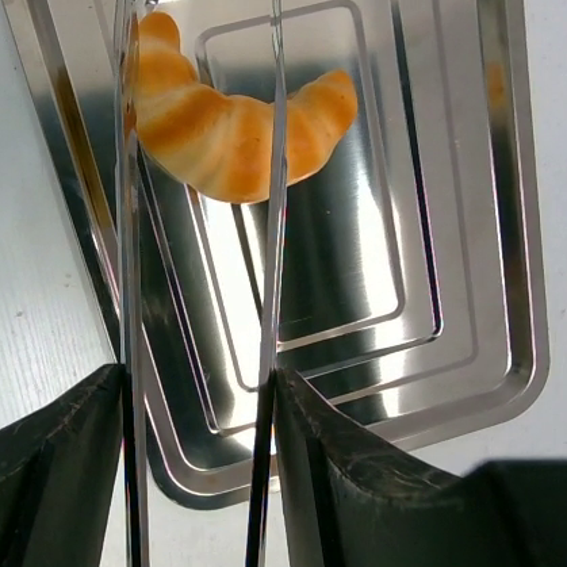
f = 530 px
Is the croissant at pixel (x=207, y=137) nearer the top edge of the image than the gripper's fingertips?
yes
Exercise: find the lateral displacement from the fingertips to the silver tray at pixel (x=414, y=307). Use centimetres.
12.4 to the right
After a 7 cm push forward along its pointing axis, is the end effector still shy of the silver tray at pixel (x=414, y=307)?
yes
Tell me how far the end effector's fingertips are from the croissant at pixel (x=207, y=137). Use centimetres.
13.8
